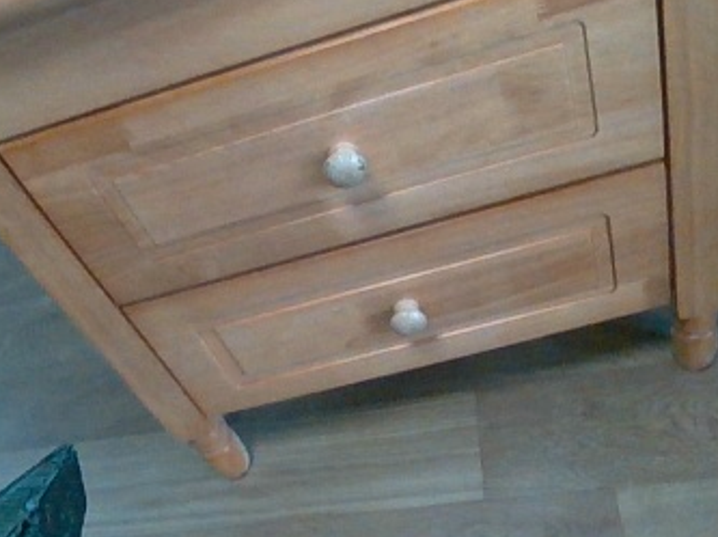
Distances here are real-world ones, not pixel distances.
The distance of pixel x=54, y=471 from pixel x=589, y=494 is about 63.6 cm.
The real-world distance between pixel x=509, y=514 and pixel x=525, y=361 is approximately 14.7 cm.
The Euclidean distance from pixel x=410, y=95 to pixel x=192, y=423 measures 35.3 cm.
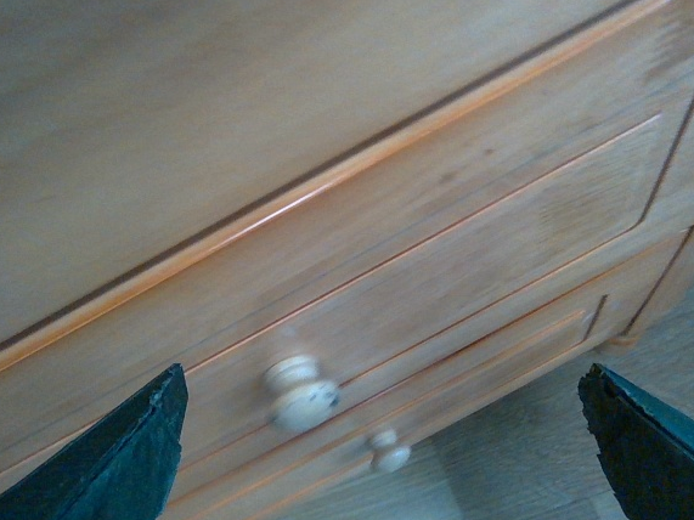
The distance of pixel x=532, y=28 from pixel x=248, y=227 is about 6.6 cm.
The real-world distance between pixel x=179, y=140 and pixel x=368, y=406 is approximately 17.3 cm.
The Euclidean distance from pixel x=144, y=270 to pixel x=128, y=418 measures 3.0 cm.
